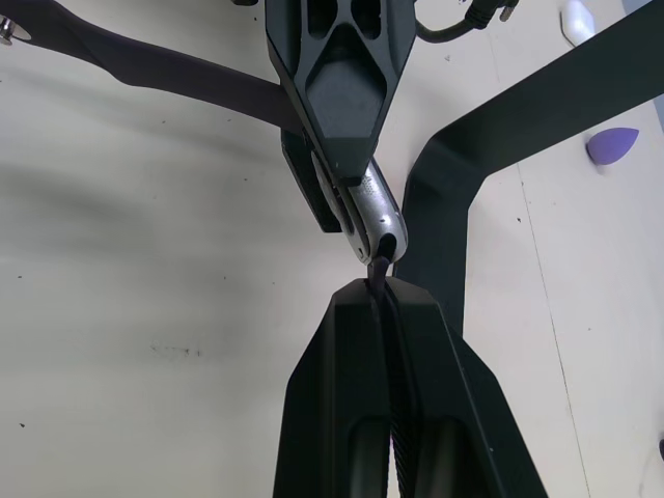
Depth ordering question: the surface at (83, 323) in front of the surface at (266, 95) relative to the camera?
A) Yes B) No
B
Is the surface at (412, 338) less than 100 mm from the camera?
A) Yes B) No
A
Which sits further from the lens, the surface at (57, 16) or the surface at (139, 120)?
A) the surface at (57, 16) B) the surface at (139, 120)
B
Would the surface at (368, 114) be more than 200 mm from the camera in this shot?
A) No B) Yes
A
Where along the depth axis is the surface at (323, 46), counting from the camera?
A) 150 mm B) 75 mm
B
